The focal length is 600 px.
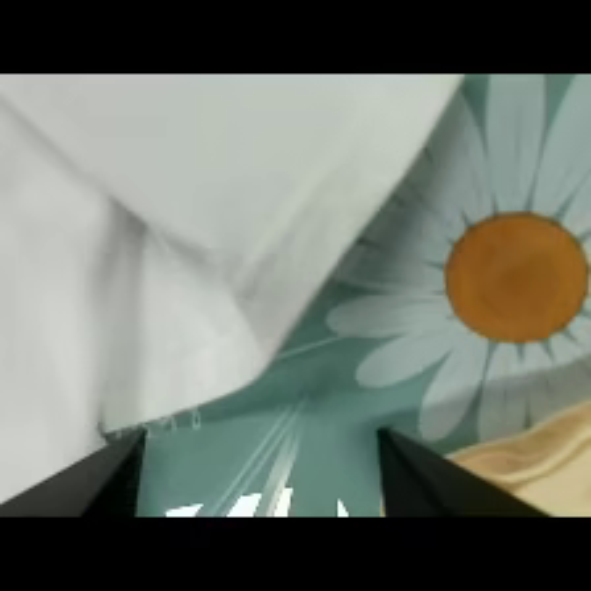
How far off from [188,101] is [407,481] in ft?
0.446

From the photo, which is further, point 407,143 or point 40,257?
point 40,257

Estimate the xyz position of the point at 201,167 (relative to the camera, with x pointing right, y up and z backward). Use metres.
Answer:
(-0.018, 0.055, -0.204)

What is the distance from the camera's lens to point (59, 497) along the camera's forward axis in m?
0.139

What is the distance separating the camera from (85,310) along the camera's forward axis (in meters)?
0.249

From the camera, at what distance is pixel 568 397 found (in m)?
0.192

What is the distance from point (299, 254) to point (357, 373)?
49 millimetres

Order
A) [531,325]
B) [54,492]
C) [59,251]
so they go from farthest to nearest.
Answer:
[59,251], [531,325], [54,492]

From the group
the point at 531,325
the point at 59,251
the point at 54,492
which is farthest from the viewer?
the point at 59,251

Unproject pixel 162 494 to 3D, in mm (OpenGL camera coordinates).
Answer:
(-44, -78, -285)

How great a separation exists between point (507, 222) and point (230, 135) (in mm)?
90

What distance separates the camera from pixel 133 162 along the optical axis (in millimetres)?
214

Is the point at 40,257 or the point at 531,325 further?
the point at 40,257

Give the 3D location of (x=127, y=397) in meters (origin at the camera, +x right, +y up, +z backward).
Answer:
(-0.056, -0.030, -0.265)

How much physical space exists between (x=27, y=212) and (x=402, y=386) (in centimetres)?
16.0

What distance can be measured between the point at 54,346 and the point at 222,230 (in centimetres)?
10.1

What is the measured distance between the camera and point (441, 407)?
8.32 inches

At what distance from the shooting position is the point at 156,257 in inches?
9.07

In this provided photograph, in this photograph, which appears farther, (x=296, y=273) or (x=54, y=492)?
(x=296, y=273)

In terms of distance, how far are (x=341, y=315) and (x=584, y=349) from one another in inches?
2.95

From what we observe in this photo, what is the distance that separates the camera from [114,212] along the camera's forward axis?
227 millimetres

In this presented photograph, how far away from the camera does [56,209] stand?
0.236 meters

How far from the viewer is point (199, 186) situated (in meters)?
0.208
